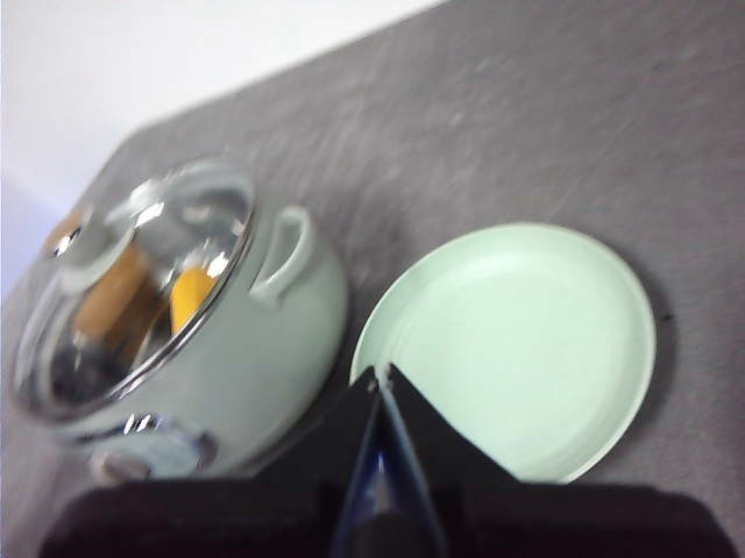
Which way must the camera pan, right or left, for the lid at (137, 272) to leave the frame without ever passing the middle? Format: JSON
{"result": "right"}
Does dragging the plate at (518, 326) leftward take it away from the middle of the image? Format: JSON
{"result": "no"}
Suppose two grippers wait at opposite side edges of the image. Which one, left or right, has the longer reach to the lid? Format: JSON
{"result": "right"}
